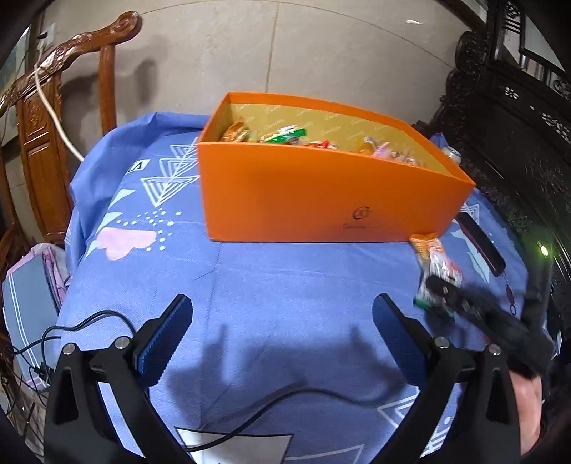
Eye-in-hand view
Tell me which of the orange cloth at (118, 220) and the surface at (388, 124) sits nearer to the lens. orange cloth not visible
Can you measure the surface at (315, 356) to the surface at (307, 329) in centimeters? Digits only. 2.7
Distance from the blue cloth at (286, 286) to the surface at (187, 60) in centimeters? Digits only. 50.7
